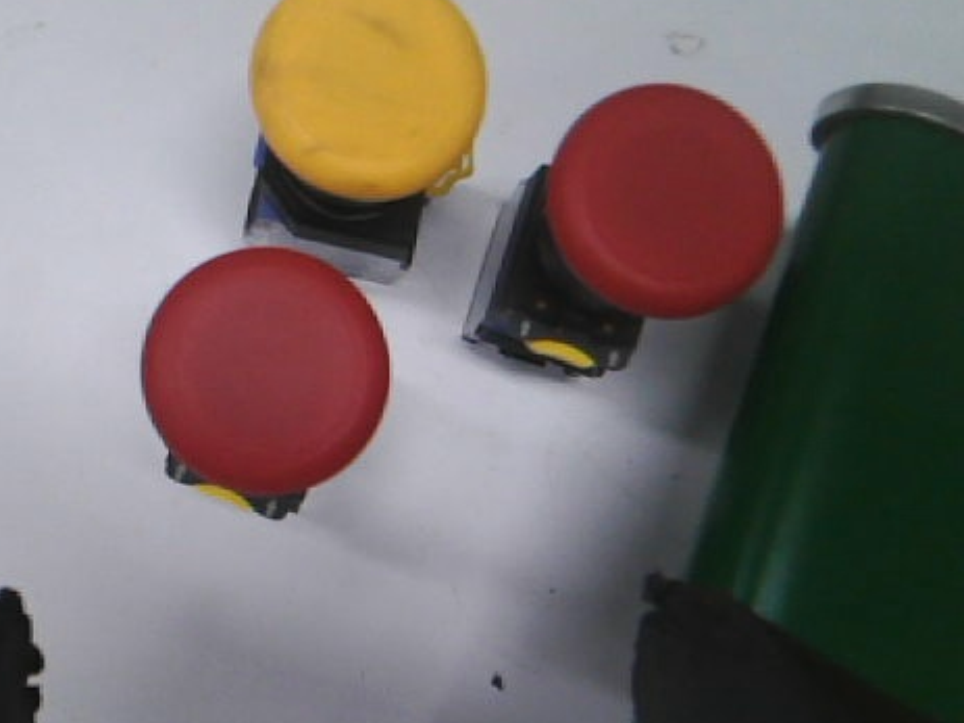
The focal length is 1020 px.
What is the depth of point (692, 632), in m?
0.104
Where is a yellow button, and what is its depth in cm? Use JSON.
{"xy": [367, 69], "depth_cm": 16.2}
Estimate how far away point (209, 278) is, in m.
0.157
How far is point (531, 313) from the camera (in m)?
0.197
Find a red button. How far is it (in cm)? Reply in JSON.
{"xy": [663, 190], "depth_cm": 16.3}
